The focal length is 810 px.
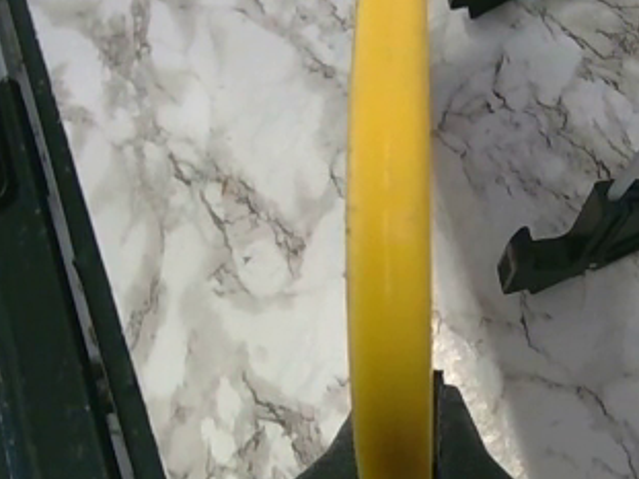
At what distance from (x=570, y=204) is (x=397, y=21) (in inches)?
10.74

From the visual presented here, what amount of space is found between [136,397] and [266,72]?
186mm

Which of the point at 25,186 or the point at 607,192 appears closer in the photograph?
the point at 607,192

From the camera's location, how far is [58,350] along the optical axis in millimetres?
474

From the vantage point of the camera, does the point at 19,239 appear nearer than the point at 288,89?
No

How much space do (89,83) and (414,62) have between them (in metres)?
0.52

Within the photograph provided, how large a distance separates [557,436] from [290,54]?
257 millimetres

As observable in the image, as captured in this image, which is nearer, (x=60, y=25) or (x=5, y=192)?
(x=5, y=192)

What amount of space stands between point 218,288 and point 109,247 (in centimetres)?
9.5

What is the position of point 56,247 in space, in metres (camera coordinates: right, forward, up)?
(-0.154, 0.511, -0.006)

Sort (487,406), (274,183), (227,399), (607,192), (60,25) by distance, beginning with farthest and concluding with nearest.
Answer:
1. (60,25)
2. (274,183)
3. (227,399)
4. (487,406)
5. (607,192)

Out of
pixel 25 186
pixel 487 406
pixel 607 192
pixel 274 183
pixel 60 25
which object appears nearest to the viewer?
pixel 607 192

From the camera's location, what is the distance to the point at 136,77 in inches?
20.70

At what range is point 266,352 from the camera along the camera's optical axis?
1.274ft

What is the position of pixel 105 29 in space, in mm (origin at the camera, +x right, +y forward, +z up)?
(-136, 564, 135)

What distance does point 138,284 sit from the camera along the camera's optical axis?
18.08 inches

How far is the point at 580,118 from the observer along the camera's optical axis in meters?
0.33

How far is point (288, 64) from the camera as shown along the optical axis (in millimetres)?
448

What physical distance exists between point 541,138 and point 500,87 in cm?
3.6

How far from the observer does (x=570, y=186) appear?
32.2 cm

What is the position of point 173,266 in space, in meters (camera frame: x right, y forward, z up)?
(-0.076, 0.447, -0.015)

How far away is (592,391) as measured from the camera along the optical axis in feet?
0.94

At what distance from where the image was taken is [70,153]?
1.769 ft
